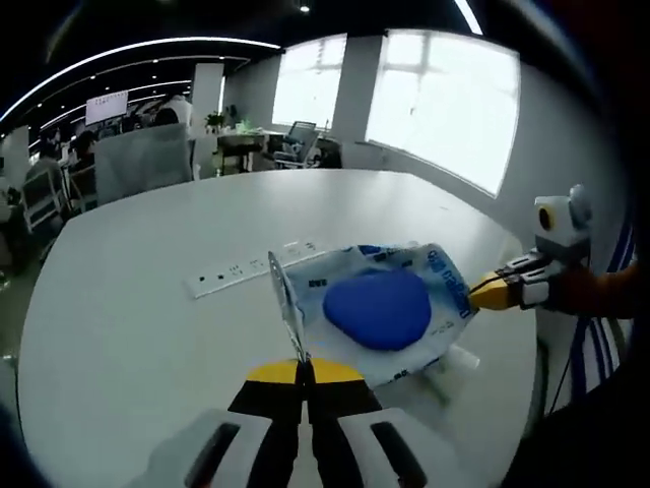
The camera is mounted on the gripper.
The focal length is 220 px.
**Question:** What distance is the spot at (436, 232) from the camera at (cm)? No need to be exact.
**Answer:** 61 cm.

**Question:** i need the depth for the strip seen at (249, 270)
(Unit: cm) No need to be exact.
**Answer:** 38 cm.

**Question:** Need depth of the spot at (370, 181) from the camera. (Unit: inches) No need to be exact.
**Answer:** 36 in.

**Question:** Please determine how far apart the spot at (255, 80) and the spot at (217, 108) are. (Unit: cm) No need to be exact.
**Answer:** 115 cm.

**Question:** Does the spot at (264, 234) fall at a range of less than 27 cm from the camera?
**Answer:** No.

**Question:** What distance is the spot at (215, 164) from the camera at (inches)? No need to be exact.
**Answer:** 105 in.

